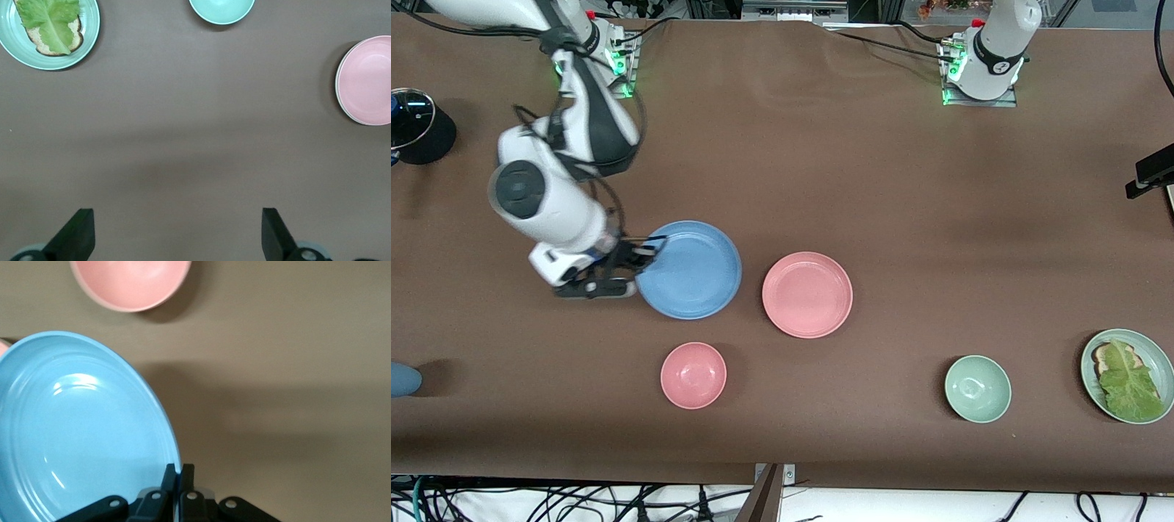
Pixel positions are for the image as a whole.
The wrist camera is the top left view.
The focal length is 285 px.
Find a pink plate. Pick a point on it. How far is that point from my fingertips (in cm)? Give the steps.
Where the fingertips would meet: pixel (178, 214), depth ~ 16.4 cm
Pink plate: pixel (379, 80), depth ~ 63.6 cm
Ahead = object depth - fingertip depth = 63.6 - 16.4 = 47.2 cm
Right of the fingertips ~ 42.3 cm
Down from the fingertips ~ -12.2 cm
Distance = sqrt(ahead**2 + right**2 + down**2) = sqrt(47.2**2 + 42.3**2 + (-12.2)**2) = 64.5 cm
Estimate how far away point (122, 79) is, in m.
0.594
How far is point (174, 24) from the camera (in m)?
0.590
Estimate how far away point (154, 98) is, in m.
0.604
